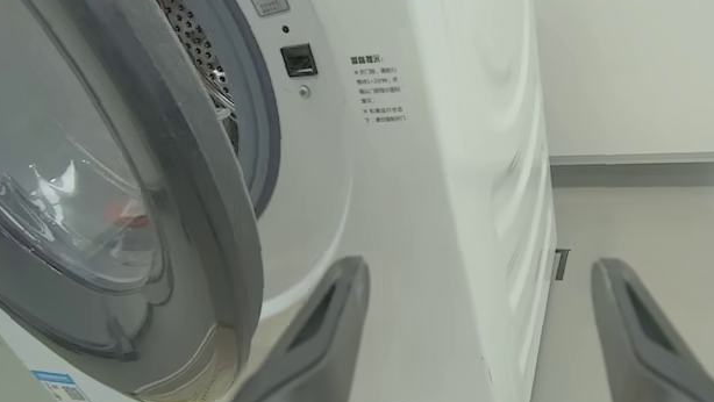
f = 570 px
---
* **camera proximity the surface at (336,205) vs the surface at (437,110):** the surface at (437,110)
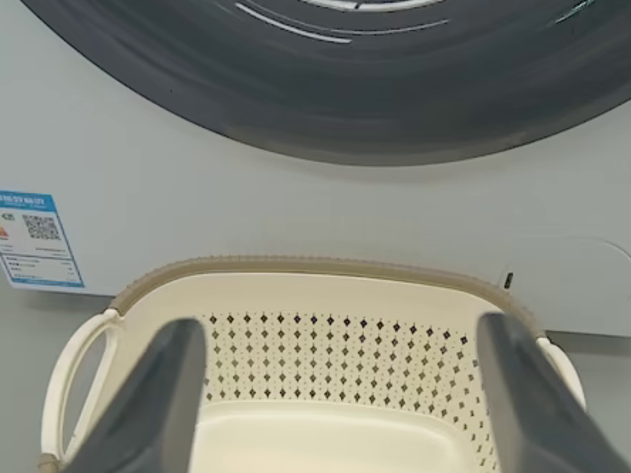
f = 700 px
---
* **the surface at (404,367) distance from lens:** 46.3 centimetres
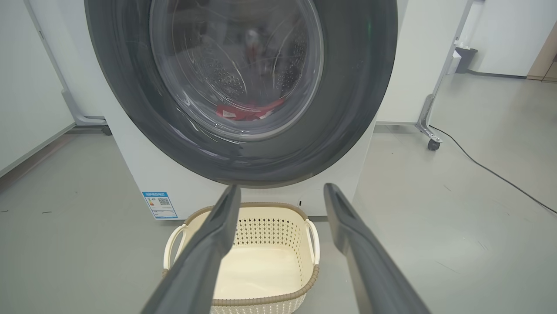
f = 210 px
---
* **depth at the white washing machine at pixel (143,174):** 46.4 centimetres
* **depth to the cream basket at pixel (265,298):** 31.5 centimetres
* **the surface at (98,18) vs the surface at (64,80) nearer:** the surface at (98,18)
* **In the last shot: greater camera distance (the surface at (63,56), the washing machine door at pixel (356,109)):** the surface at (63,56)
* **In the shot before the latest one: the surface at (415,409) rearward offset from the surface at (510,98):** 12.9 centimetres
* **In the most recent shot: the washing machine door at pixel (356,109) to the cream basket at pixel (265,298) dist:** 32.3 centimetres
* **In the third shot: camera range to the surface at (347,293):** 46.6 centimetres
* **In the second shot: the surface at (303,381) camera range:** 47.7 centimetres
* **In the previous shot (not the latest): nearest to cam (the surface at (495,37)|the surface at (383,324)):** the surface at (495,37)
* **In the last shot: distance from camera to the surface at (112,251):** 45.4 centimetres
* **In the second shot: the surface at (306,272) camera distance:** 44.4 centimetres
